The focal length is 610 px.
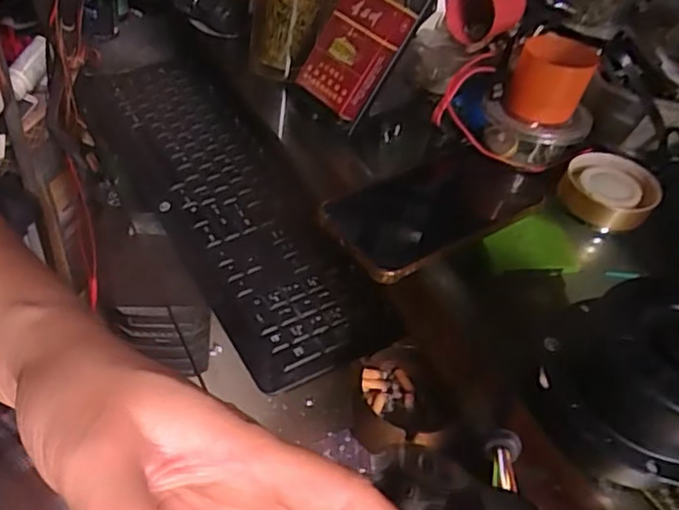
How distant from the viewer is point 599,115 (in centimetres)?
54.4

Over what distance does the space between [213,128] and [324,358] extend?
1.018ft

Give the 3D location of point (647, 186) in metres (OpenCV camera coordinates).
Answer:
(0.221, -0.049, 0.510)

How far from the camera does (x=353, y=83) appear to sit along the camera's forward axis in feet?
1.62

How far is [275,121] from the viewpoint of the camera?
0.53 metres

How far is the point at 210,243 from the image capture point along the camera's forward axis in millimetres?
564

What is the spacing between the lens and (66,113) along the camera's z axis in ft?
2.49

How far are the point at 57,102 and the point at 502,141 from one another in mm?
552

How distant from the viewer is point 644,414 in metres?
0.33

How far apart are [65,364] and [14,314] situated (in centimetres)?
5.2

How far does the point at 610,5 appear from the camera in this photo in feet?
1.88

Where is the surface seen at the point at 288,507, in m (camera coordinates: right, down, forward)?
(-0.019, 0.090, 0.214)

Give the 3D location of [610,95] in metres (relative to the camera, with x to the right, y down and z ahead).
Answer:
(0.202, -0.121, 0.529)

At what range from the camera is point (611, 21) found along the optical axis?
583 mm

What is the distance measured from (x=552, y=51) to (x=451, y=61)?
7.4 centimetres

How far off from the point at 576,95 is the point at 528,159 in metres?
0.06

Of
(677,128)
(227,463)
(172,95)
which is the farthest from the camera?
(172,95)

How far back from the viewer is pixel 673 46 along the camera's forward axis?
550 mm

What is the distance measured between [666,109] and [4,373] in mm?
504

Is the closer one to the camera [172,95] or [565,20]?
[565,20]

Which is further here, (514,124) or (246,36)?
(246,36)

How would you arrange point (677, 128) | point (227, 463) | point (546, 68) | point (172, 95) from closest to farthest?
point (227, 463) < point (546, 68) < point (677, 128) < point (172, 95)
